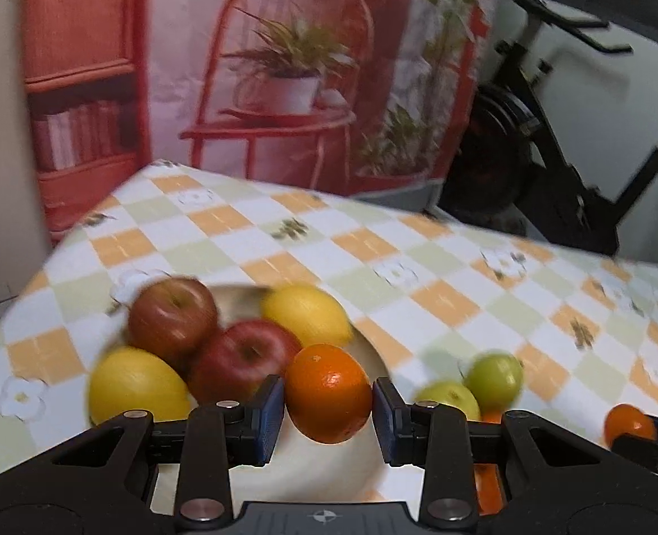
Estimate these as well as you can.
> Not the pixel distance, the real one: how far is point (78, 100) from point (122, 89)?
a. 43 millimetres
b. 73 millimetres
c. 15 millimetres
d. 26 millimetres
b.
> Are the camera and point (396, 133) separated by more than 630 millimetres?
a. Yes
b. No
a.
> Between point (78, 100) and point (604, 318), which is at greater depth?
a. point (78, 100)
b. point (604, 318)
a.
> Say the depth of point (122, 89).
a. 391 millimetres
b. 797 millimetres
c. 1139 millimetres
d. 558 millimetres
d.
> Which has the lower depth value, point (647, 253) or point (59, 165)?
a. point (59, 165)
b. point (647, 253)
a.
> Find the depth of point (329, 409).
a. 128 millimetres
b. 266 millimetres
a.
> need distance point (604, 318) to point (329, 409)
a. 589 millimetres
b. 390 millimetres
b.
